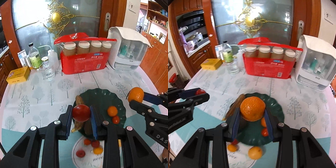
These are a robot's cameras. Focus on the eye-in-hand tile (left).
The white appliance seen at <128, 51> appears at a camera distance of 43 cm.
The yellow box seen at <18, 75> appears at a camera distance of 39 cm.
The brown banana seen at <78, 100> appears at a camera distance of 31 cm.
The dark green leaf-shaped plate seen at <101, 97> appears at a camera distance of 37 cm.
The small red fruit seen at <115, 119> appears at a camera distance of 29 cm.
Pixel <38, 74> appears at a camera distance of 46 cm.
